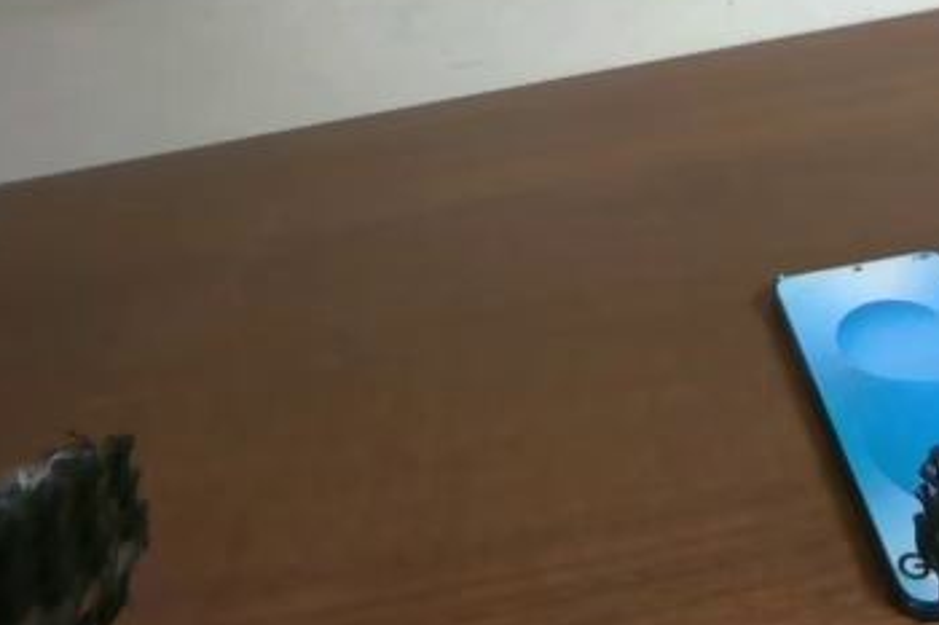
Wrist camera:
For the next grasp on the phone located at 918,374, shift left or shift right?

right

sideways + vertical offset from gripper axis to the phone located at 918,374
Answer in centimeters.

right 14 cm, down 13 cm

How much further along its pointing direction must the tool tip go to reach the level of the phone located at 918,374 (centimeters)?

18 cm

